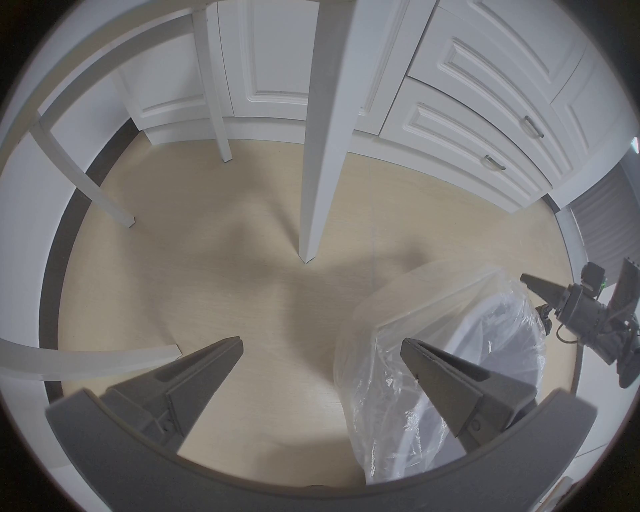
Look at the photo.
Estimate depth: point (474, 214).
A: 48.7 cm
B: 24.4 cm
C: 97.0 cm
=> A
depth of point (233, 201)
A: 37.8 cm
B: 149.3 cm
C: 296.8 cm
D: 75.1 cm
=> A
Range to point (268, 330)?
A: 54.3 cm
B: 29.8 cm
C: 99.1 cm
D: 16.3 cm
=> B
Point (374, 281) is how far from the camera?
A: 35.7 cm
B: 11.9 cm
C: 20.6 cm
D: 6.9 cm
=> A
